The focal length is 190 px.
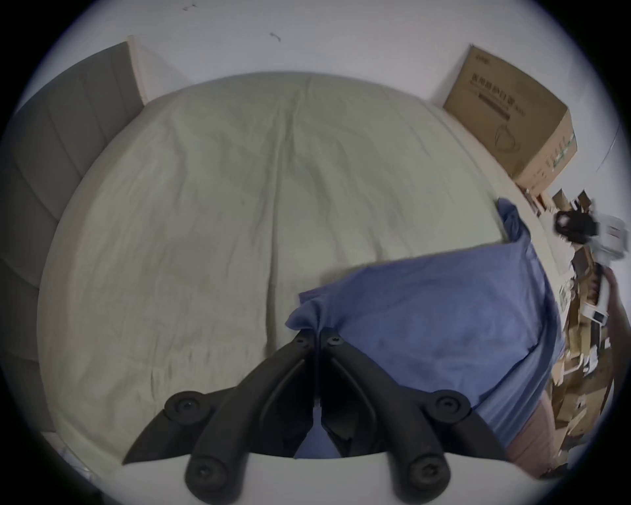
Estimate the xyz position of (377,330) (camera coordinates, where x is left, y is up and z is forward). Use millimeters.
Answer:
(-55, -68, 151)

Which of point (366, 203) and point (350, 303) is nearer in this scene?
point (350, 303)

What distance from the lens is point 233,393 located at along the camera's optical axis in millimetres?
50

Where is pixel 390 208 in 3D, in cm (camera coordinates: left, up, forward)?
(-9.2, 5.5, 21.2)

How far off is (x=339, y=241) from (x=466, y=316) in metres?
0.177

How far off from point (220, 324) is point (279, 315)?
0.167ft

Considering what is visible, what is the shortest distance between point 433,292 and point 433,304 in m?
0.014

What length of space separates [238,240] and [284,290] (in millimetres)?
66

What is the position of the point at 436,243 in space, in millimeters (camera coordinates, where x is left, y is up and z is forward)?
(-149, 12, 201)

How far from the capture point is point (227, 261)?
15.8 centimetres

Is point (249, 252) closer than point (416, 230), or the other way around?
point (249, 252)

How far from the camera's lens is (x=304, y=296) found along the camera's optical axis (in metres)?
0.154

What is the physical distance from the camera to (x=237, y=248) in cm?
16.5

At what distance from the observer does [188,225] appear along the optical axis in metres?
0.168

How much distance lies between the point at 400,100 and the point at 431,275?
0.696 meters

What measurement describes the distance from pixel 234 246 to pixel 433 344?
220 millimetres

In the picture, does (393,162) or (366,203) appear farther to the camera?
(393,162)

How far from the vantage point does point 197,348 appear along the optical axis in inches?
4.80

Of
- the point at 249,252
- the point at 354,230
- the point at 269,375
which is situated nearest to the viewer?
the point at 269,375

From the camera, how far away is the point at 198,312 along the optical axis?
13.5cm

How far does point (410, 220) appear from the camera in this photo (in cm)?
21.0

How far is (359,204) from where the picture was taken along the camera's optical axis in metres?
0.207

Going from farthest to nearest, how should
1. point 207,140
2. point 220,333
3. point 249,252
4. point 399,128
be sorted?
point 399,128 → point 207,140 → point 249,252 → point 220,333
